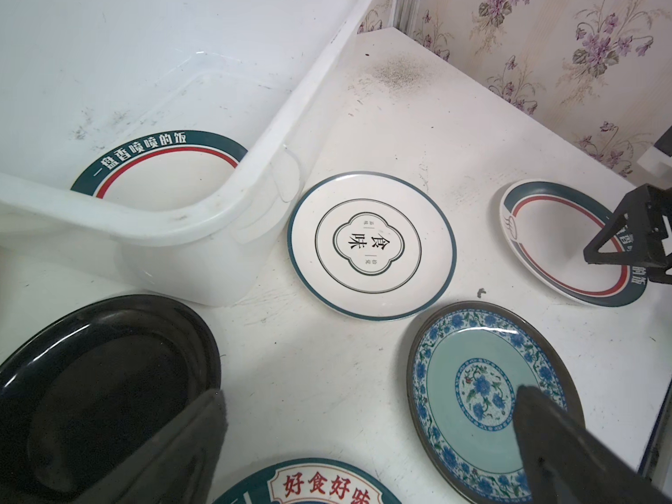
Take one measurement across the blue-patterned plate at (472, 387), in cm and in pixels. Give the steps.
Physical size ≈ 14.6 cm
Edges: (438, 468), (534, 329)
Size in pixels = sqrt((534 - 438)^2 + (468 - 329)^2) = 169 px
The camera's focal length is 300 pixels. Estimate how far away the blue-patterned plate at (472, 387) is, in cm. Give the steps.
Depth = focal length * physical size / size in pixels = 300 * 14.6 / 169 = 25.9 cm
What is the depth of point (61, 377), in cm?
21.6
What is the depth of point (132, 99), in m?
0.395
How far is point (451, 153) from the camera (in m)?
0.451
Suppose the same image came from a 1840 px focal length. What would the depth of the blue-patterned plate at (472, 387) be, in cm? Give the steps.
Depth = focal length * physical size / size in pixels = 1840 * 14.6 / 169 = 159.0 cm
